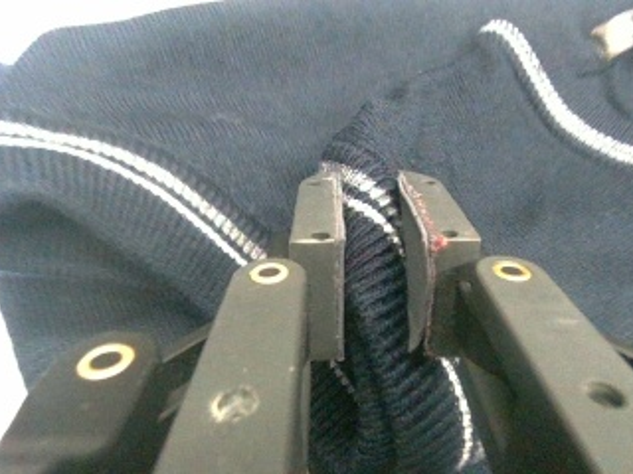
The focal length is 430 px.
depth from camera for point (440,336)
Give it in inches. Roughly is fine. 4 in.
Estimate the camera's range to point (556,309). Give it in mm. 70 mm.
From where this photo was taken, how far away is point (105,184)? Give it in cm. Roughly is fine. 13 cm.
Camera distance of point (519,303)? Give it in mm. 72 mm.
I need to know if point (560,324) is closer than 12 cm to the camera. Yes.
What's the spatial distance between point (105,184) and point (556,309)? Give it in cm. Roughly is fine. 12 cm.
